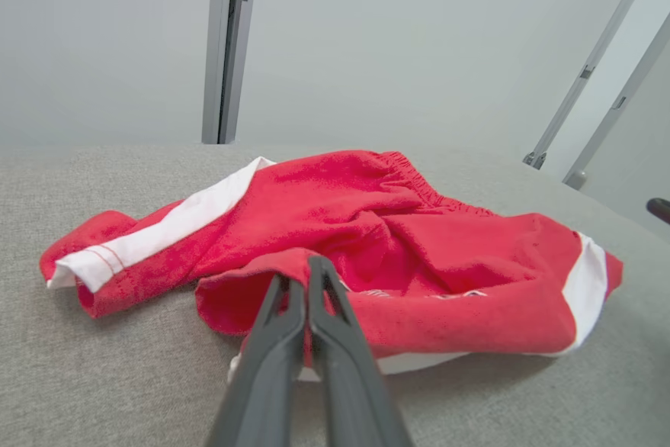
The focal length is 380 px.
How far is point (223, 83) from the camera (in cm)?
63.0
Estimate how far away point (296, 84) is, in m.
0.68
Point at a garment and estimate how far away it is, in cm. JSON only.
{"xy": [426, 261], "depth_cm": 20.6}
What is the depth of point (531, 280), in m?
0.19
